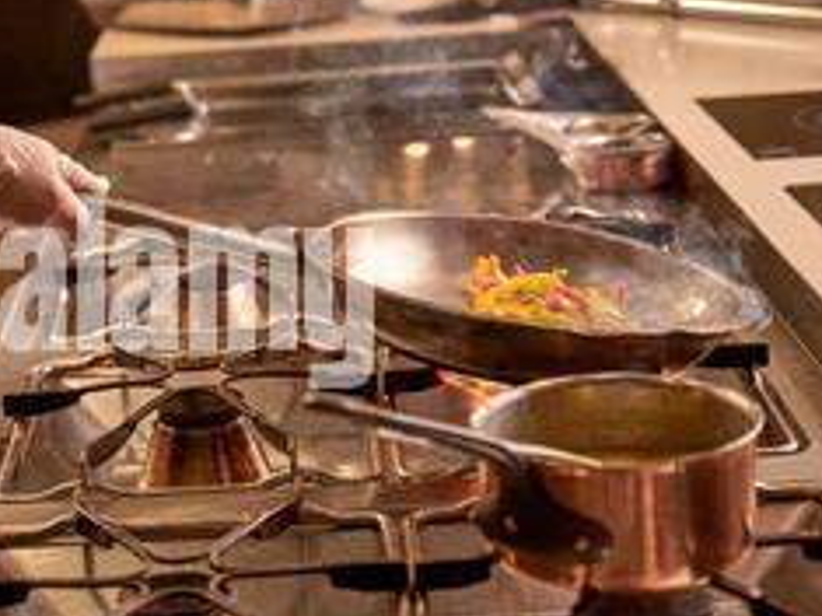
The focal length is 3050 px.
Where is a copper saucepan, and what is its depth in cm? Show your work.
Position in the image: (610, 474)
Opposite edges: (313, 404), (757, 502)
Span in the image = sqrt((757 - 313)**2 + (502 - 404)**2) = 455 px
Actual span ~ 25.8 cm
Distance from the camera = focal length * actual span / span in the image = 3050 * 25.8 / 455 = 172.9 cm
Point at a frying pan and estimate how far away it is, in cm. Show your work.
Position in the image: (484, 341)
Opposite edges: (106, 215), (757, 327)
Span in the image = sqrt((757 - 106)**2 + (327 - 215)**2) = 661 px
Actual span ~ 46.9 cm
Distance from the camera = focal length * actual span / span in the image = 3050 * 46.9 / 661 = 216.4 cm
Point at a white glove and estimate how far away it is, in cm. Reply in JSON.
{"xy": [12, 180], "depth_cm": 213.1}
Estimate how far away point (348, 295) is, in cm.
214.7
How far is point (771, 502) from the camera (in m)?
1.916
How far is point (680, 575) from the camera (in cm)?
172.5
